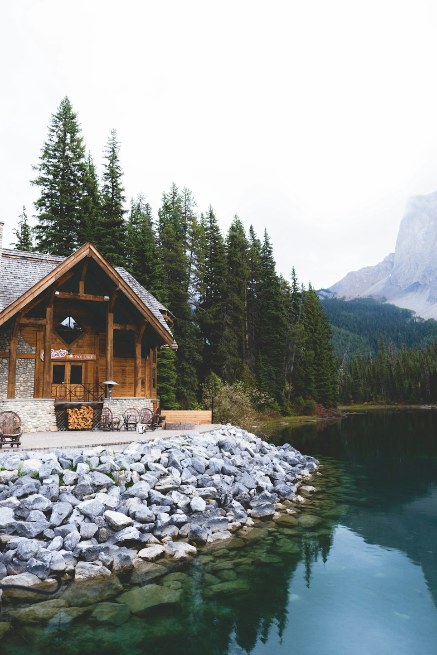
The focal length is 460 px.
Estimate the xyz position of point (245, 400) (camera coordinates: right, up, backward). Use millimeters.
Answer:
(1818, -5027, -31347)

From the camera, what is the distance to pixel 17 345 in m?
18.5

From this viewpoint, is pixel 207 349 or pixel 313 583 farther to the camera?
pixel 207 349

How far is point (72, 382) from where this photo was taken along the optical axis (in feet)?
67.3

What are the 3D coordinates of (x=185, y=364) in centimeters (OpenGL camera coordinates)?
(-246, -275, -3361)

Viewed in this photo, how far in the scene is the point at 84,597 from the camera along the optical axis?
23.9 ft

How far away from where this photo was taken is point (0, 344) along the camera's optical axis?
1800cm

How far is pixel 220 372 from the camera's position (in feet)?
129

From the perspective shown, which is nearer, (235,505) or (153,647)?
(153,647)

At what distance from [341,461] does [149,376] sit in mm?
10127

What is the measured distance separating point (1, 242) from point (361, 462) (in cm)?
1849

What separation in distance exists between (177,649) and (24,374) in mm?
14816

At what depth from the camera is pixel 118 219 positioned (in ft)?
108

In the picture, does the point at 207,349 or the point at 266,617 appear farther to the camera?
the point at 207,349

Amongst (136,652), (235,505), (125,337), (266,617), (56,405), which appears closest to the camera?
(136,652)

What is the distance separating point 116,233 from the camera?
3210 cm

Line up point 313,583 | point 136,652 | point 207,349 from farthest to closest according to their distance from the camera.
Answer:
point 207,349
point 313,583
point 136,652

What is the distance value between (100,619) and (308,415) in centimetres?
4654

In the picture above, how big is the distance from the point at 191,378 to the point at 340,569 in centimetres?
2555

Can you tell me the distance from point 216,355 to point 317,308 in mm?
28293

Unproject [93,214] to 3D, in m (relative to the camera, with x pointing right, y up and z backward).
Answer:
(-9.09, 8.17, -32.99)

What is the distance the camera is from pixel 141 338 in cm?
2111

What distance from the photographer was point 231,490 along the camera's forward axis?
40.0 feet
